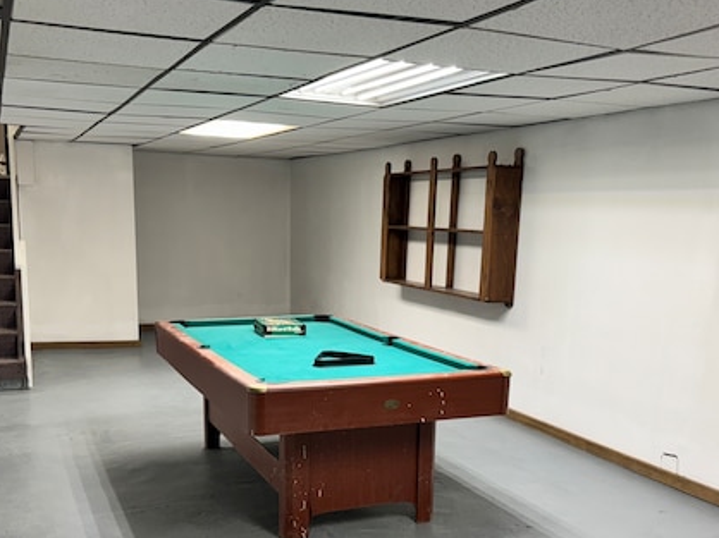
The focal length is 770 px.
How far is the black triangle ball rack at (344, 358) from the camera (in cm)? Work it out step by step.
Edge pixels: (314, 358), (374, 358)
True size ≈ 30.5 cm
Apparent size = 374 - 314 = 60 px
Depth = focal length * true size / apparent size = 770 * 30.5 / 60 = 391.4 cm
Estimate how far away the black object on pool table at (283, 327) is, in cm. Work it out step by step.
Edge pixels: (253, 326), (306, 326)
True size ≈ 33.3 cm
Apparent size = 306 - 253 = 53 px
Depth = focal length * true size / apparent size = 770 * 33.3 / 53 = 483.8 cm
